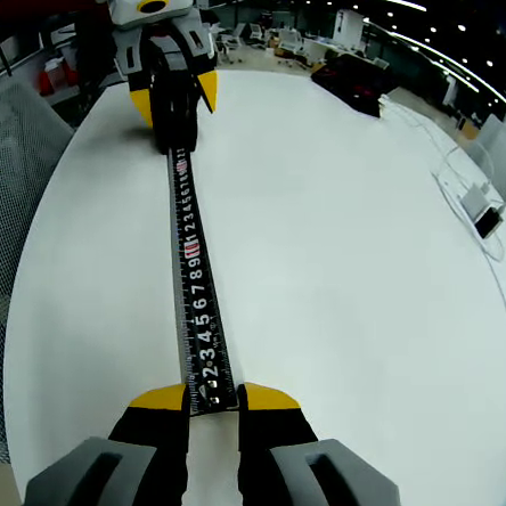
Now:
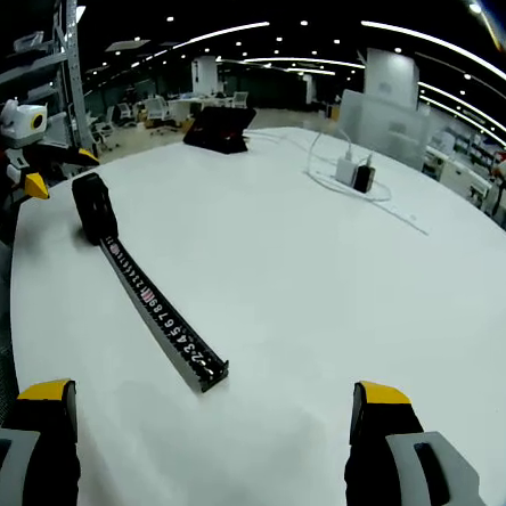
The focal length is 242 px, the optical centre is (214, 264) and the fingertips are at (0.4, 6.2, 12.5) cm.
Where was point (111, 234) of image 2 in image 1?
[185, 146]
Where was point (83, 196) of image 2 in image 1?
[162, 93]
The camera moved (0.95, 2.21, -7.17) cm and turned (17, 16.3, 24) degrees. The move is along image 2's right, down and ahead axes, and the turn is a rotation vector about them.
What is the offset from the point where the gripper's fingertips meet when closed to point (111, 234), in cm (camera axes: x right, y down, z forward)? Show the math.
In image 1: (185, 146)
Lens distortion: too large to triangulate
Estimated depth ≈ 29.6 cm
Right of the camera ≈ -13.6 cm
Down from the camera ≈ -4.0 cm
From the fingertips = (right, down, depth) - fingertips = (-13.6, -4.0, 29.6) - (0.4, 6.2, 12.5) = (-14.0, -10.2, 17.1) cm
Between the fingers? no
